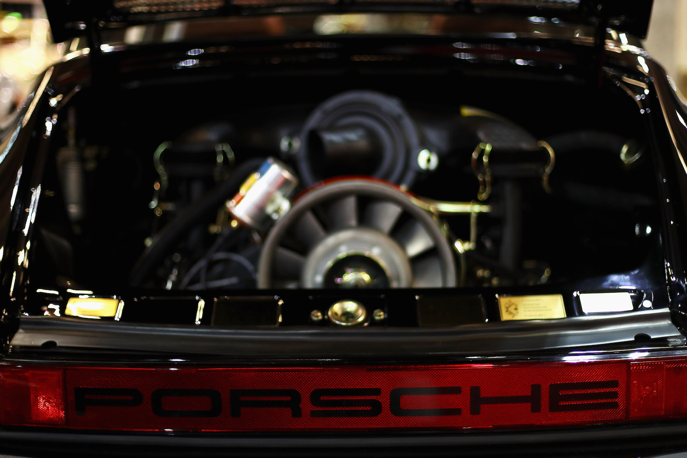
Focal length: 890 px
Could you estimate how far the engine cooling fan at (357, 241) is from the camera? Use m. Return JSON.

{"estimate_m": 1.186}

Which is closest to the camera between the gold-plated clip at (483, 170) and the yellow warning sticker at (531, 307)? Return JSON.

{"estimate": "yellow warning sticker"}

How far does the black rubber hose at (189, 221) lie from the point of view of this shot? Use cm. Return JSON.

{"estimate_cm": 139.2}

